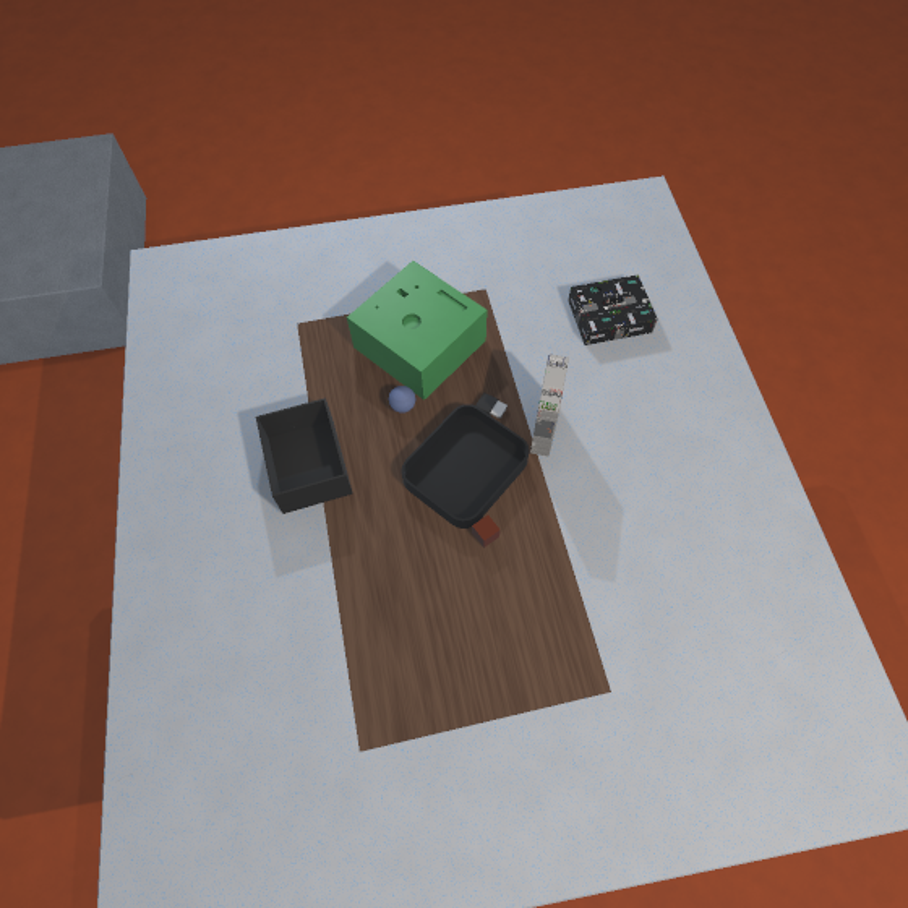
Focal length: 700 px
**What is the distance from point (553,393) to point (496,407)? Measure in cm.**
14.2 centimeters

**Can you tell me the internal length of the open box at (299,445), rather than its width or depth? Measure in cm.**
12.2 centimeters

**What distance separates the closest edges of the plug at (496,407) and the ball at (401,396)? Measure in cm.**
8.8 centimeters

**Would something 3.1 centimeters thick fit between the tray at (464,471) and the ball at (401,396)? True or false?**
true

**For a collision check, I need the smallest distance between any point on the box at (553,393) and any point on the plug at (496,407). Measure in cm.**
4.6 centimeters

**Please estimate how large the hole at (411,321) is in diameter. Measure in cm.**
2.8 centimeters

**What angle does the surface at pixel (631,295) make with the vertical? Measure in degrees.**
89 degrees

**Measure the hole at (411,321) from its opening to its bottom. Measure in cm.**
0.8 centimeters

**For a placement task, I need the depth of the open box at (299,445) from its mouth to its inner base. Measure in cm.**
5.8 centimeters

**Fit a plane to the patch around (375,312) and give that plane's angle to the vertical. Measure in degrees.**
90 degrees

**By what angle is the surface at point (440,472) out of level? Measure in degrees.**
0 degrees

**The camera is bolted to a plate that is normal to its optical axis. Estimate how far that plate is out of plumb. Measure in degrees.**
63 degrees

